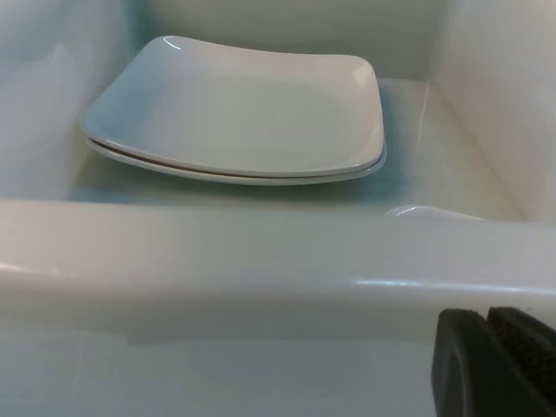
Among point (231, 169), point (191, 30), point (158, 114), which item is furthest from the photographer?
point (191, 30)

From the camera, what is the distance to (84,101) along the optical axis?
0.41m

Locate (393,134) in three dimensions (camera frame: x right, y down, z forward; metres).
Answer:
(0.108, -0.069, 0.488)

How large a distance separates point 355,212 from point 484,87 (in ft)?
0.60

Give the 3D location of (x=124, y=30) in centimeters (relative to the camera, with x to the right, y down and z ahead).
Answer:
(-14.6, -17.0, 50.3)

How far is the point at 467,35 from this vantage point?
0.51 meters

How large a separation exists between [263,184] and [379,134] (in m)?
0.11

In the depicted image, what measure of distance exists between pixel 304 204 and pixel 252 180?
5.1 centimetres

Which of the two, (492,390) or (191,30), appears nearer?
(492,390)

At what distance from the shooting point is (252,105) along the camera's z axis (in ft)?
1.52

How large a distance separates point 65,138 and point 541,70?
35.0 centimetres

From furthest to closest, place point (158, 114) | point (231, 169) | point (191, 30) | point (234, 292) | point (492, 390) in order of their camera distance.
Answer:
1. point (191, 30)
2. point (158, 114)
3. point (231, 169)
4. point (234, 292)
5. point (492, 390)

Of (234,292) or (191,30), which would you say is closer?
(234,292)

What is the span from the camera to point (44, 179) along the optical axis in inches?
13.71

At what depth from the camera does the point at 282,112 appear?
18.05 inches

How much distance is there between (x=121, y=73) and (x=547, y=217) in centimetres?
35.9

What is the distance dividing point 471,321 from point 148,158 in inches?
11.49

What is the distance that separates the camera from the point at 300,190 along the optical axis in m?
0.40

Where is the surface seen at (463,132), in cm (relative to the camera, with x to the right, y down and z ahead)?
(17.3, -7.1, 49.3)

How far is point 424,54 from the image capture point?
22.65 inches

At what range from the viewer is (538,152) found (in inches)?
15.00

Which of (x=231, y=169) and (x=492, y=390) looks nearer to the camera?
(x=492, y=390)

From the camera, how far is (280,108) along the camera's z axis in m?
0.46
